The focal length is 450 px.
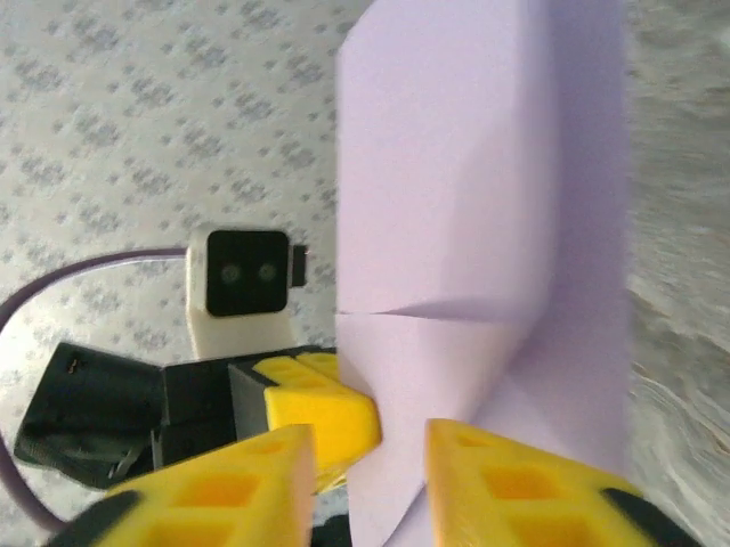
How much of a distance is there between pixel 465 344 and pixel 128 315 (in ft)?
2.01

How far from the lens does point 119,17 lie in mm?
535

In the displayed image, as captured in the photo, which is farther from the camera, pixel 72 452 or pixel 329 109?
pixel 329 109

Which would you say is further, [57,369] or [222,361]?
[57,369]

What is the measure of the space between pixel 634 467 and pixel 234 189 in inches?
21.46

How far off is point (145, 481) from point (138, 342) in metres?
0.63

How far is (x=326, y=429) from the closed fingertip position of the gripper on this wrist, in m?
0.06

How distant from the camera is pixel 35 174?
0.55 metres

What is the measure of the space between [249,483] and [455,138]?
0.313ft

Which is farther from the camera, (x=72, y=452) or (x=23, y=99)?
(x=23, y=99)

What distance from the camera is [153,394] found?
0.794ft

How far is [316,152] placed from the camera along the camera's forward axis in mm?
629

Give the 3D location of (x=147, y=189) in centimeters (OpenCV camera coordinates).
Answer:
(-29.1, -11.2, 58.9)

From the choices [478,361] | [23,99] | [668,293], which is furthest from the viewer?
[23,99]

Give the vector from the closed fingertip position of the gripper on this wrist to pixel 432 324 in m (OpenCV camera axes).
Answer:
(0.018, -0.021, 0.032)

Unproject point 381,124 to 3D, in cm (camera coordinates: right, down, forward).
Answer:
(0.5, -4.8, 14.2)

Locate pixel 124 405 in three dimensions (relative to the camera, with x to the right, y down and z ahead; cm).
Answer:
(-12.7, 6.9, 23.2)

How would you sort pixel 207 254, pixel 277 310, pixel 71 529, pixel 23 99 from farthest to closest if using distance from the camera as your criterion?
1. pixel 23 99
2. pixel 277 310
3. pixel 207 254
4. pixel 71 529

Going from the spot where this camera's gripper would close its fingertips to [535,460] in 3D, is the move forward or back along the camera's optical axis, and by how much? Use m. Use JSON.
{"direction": "back", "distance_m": 0.022}

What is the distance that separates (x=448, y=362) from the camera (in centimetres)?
12.2

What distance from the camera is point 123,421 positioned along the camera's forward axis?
230 mm

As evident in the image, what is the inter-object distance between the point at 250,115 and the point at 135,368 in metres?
0.44

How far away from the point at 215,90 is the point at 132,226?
21.1 cm

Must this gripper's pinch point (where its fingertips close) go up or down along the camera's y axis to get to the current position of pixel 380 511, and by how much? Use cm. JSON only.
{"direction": "down", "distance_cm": 4.6}

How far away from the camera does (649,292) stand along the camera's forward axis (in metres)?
0.25

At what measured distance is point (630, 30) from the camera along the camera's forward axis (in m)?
0.28

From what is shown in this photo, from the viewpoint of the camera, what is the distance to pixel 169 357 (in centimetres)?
64.1
